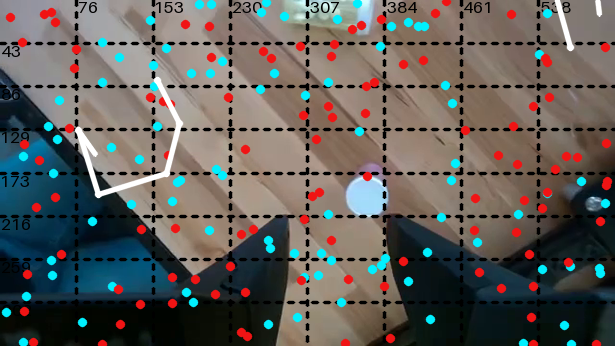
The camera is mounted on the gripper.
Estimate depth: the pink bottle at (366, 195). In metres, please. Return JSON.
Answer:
{"value_m": 0.200}
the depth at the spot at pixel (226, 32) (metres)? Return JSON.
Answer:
{"value_m": 0.254}
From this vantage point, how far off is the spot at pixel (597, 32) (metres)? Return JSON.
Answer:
{"value_m": 0.202}
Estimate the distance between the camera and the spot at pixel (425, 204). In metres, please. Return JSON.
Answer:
{"value_m": 0.252}
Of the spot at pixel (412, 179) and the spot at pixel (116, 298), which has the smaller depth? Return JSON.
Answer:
{"value": "spot at pixel (116, 298)"}
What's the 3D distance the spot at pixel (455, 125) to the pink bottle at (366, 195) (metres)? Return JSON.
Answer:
{"value_m": 0.094}
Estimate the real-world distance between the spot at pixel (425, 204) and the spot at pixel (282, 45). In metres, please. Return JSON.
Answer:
{"value_m": 0.171}
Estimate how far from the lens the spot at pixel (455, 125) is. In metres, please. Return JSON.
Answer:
{"value_m": 0.234}
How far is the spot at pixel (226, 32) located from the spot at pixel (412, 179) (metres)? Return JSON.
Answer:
{"value_m": 0.193}
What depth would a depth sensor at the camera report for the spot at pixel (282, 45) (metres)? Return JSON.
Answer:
{"value_m": 0.247}
